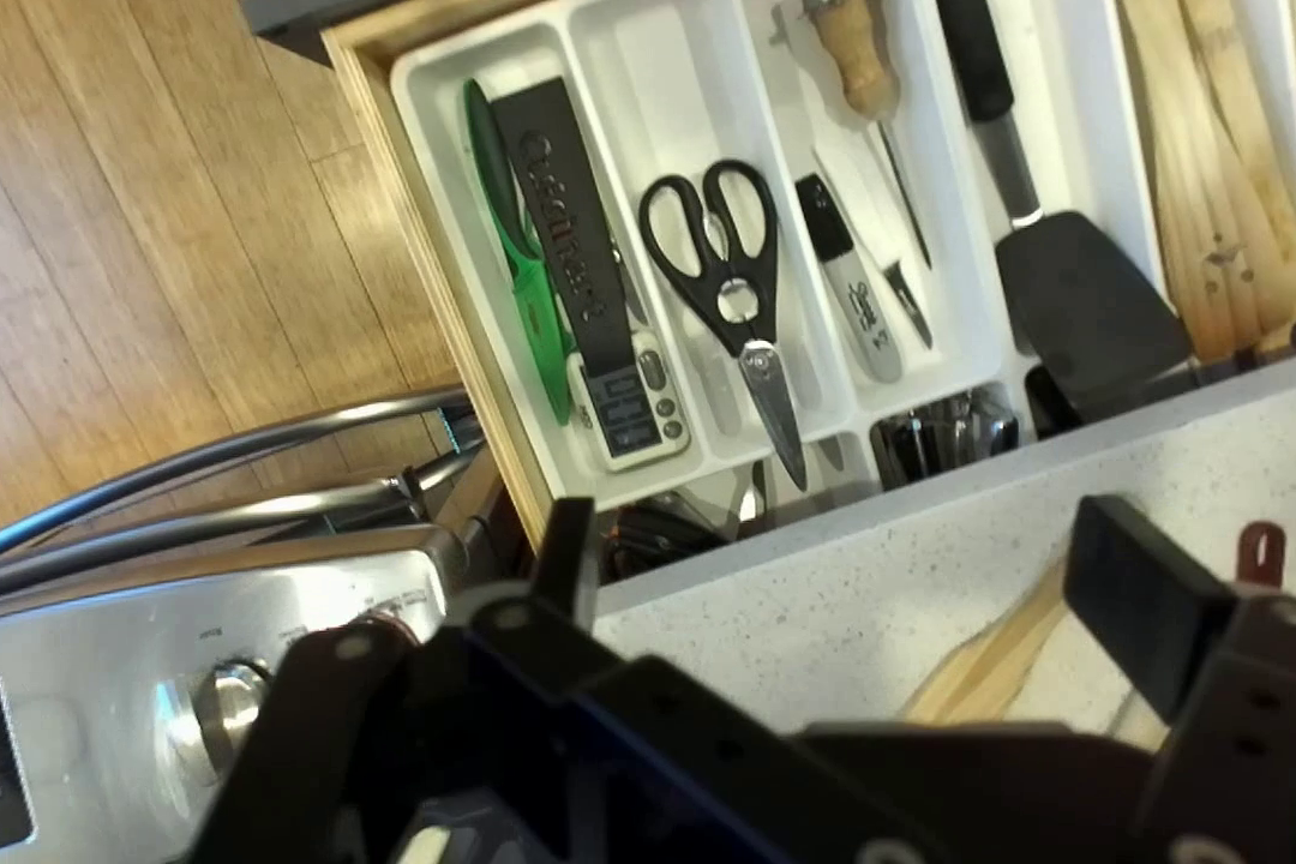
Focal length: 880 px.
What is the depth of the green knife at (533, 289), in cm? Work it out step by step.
Actual span ≈ 19.6 cm
Edges: (466, 83), (571, 405)
Span in the image = sqrt((571 - 466)^2 + (405 - 83)^2) = 339 px
Distance from the camera = focal length * actual span / span in the image = 880 * 19.6 / 339 = 50.9 cm
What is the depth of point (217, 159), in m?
1.230
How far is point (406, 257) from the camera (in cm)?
127.2
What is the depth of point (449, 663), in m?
0.113
